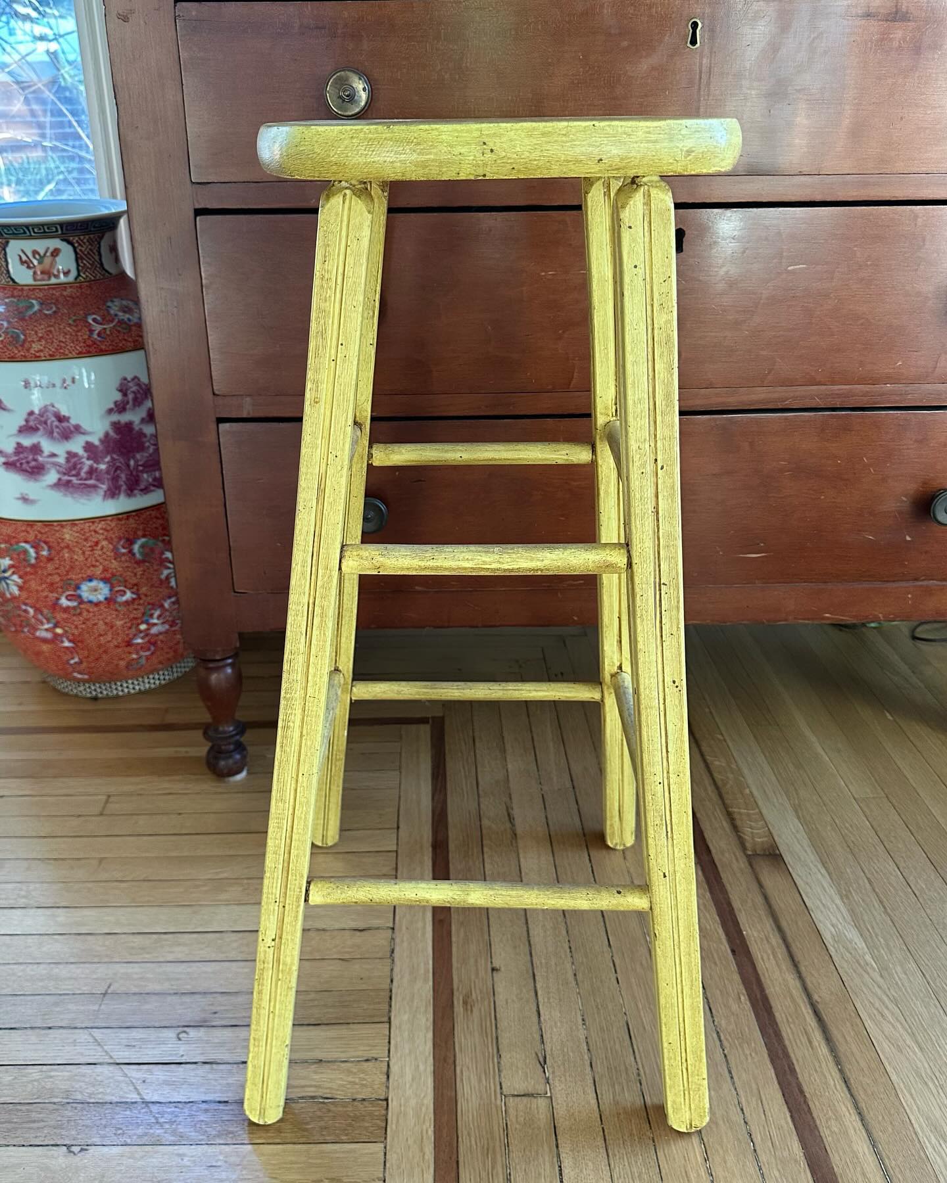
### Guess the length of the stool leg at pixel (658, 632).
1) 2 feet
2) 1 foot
1) 2 feet

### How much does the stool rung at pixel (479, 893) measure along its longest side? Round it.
1 foot

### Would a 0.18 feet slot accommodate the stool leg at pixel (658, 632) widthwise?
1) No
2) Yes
2) Yes

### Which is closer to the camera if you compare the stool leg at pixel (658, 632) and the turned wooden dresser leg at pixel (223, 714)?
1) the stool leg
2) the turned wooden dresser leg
1) the stool leg

